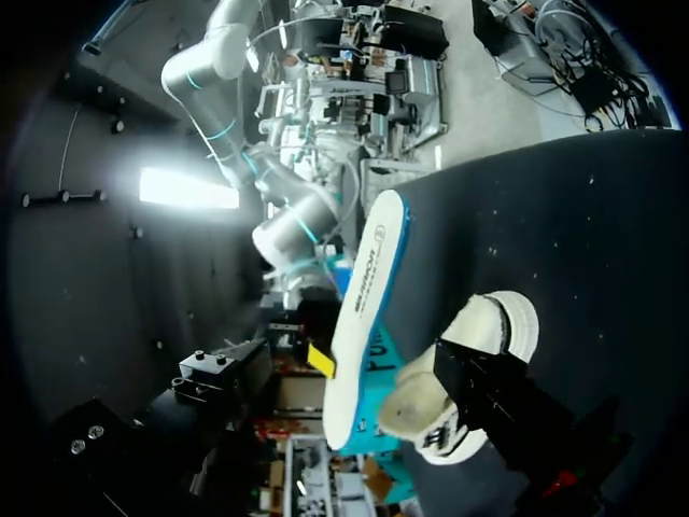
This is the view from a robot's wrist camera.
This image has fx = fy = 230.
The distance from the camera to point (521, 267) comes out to 172 millimeters.
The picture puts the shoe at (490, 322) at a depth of 159 millimeters.
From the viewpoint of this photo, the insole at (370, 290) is 157 millimeters away.
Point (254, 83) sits 3161 millimeters from the camera.
